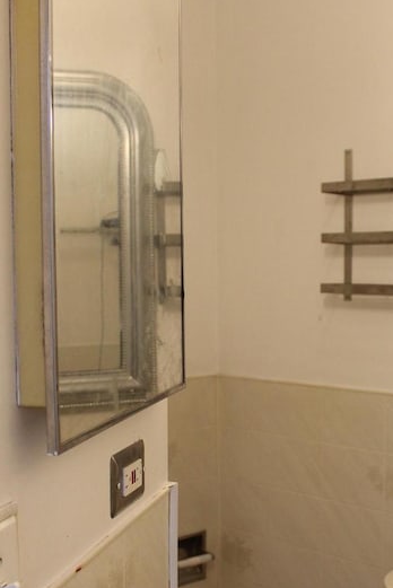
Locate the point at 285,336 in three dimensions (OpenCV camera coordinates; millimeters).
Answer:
(276, 135, 2314)

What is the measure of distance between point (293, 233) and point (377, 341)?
0.44 meters

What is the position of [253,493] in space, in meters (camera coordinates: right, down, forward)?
(0.18, 0.65, 2.37)

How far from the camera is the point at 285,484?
229cm

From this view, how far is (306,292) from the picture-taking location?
7.43 ft

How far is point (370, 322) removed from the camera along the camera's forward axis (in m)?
2.10

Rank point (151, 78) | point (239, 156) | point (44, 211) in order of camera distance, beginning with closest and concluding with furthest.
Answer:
point (44, 211) → point (151, 78) → point (239, 156)

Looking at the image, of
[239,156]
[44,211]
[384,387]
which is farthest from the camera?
[239,156]

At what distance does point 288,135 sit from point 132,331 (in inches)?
57.8

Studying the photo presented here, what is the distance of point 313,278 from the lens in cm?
225

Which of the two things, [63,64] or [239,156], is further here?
[239,156]

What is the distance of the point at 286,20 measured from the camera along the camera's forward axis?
7.55ft

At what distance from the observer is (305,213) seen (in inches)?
89.3

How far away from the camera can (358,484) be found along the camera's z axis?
6.90 ft

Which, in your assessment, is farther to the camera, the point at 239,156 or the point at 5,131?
the point at 239,156

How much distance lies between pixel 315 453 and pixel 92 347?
4.95ft

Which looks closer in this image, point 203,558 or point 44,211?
point 44,211

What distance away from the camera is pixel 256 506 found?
2364mm

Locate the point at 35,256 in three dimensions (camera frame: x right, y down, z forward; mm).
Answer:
(-157, -35, 745)

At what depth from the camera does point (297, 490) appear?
225 centimetres

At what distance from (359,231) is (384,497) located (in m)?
0.75

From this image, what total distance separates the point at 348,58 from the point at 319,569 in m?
1.50

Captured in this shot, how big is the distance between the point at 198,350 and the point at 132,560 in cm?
139
